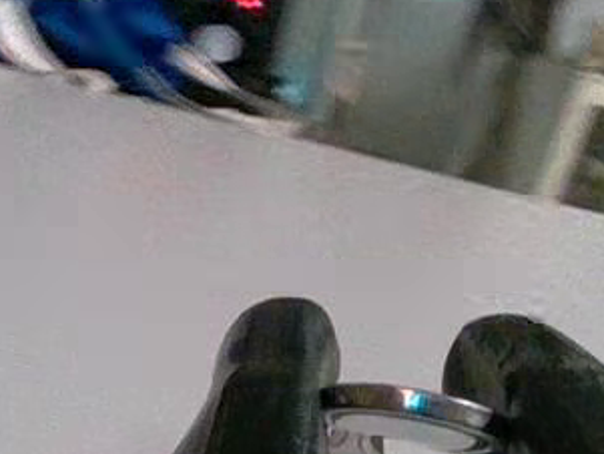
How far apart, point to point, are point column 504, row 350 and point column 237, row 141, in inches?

26 in

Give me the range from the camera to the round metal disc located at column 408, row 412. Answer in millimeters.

81 mm

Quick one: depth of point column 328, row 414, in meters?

0.08 m

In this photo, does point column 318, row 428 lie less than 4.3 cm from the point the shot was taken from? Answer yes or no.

no

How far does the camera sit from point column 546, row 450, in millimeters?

71 mm

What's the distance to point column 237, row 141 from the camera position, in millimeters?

728 mm

